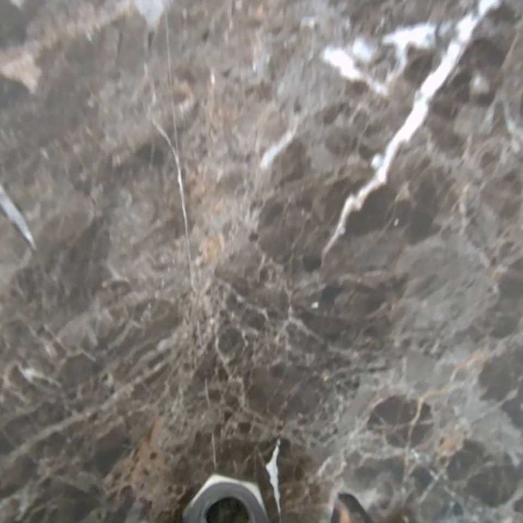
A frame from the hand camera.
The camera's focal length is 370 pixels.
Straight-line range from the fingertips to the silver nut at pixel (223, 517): 0.014 m.
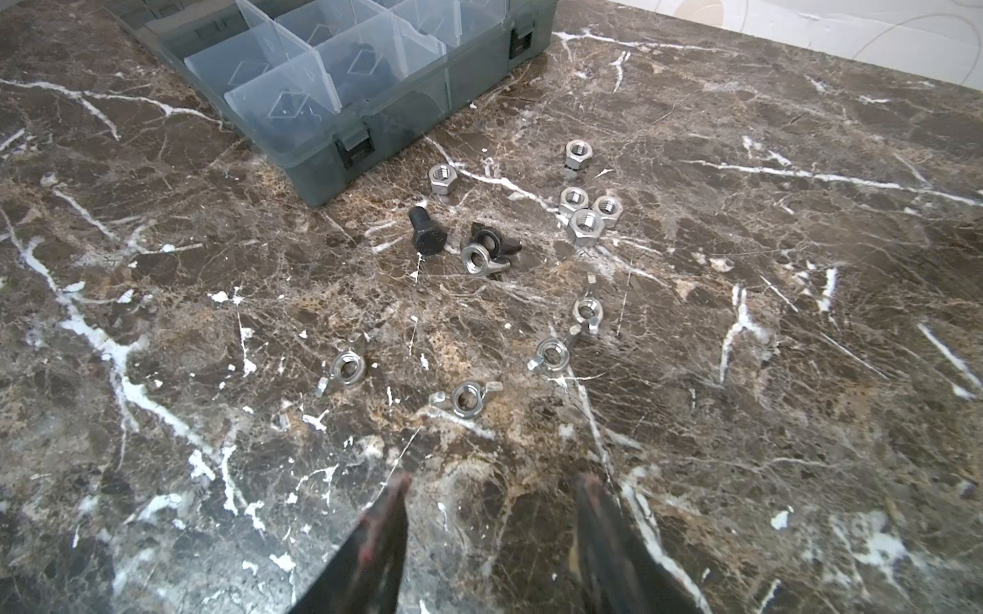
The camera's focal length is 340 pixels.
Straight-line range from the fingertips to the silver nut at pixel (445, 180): 0.225 m.
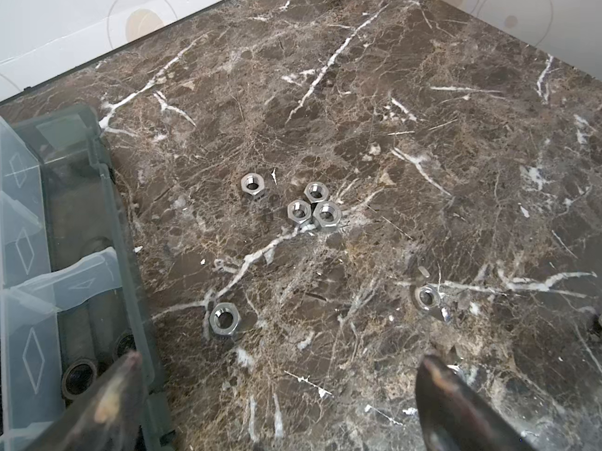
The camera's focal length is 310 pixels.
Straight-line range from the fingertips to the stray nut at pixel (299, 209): 0.195 m.
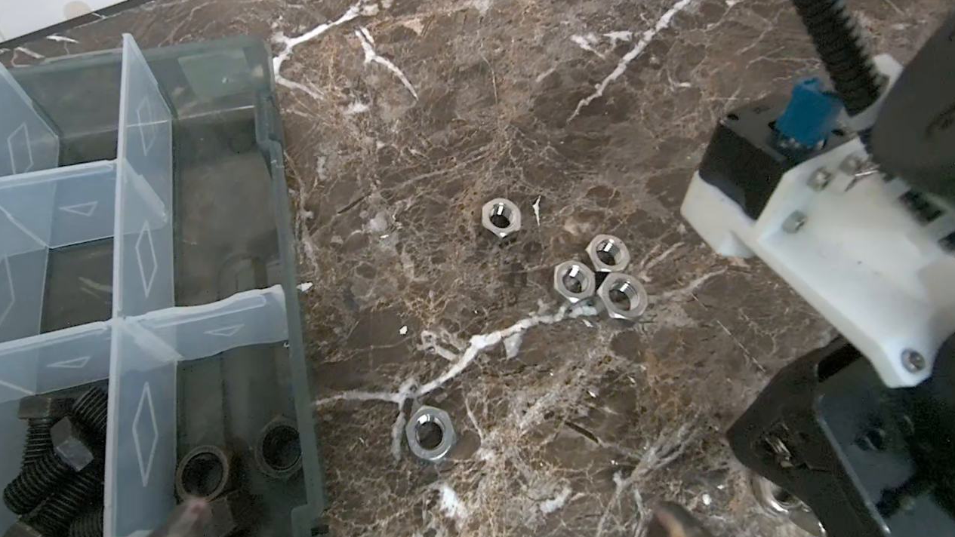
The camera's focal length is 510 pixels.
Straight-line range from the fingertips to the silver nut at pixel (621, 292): 0.204 m.
